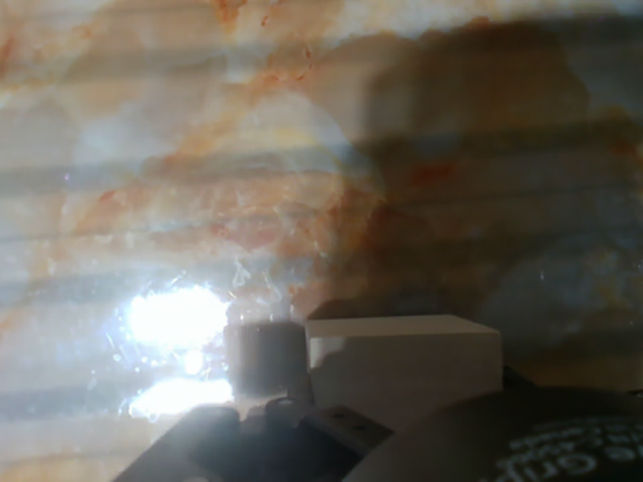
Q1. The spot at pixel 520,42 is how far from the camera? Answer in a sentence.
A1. The depth is 10.5 inches.

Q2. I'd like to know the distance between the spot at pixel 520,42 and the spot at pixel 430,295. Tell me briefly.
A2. Estimated: 4.6 inches.

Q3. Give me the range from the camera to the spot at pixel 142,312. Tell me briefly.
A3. Around 9.7 inches.

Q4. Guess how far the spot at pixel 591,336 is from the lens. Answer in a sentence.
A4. The spot at pixel 591,336 sits about 10.4 inches away.

